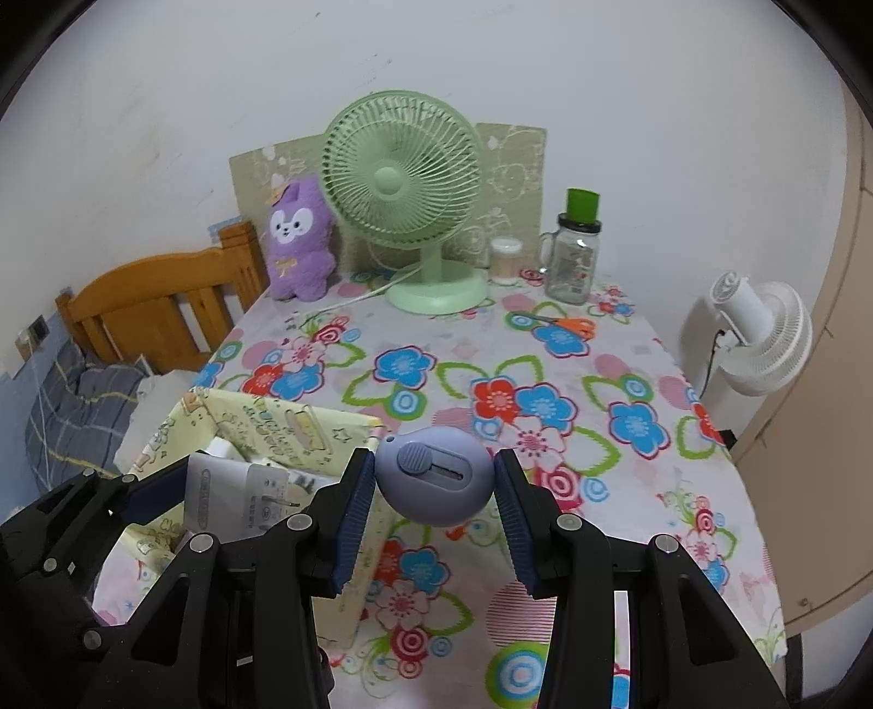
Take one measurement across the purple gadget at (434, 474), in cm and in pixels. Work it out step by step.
Physical size ≈ 3.7 cm
Opposite edges: (434, 426), (434, 527)
Size in the image = 527 - 426 = 101 px
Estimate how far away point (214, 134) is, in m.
0.425
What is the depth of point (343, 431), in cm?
23.1
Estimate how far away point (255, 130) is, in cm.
43.5
